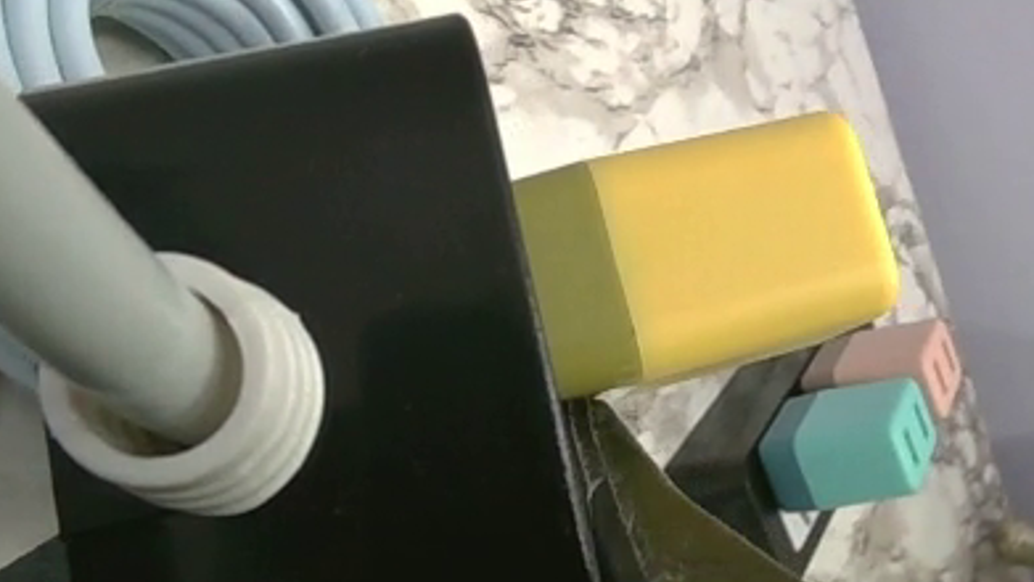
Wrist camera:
In a Cartesian frame with y pointing up over the image, would subtracting the y of the pink plug seen at (895, 355) from the y of the black power strip give a positive or negative number?
A: positive B: negative
B
Suppose the pink plug seen at (895, 355) is rotated so it points at the black power strip. Does it then point right or left in the camera's view?
A: right B: left
B
After a 180-degree roll of the camera about its lens axis, is the pink plug seen at (895, 355) pictured to the right or left of the yellow plug seen at (710, 247)?
A: right B: left
B
Would a gripper entering from the right border of the photo reach the black power strip sooner than one entering from the left border?
A: no B: yes
B
Scanning the photo from top to bottom, do you reach the yellow plug seen at (710, 247) after the pink plug seen at (895, 355)?
A: yes B: no
B
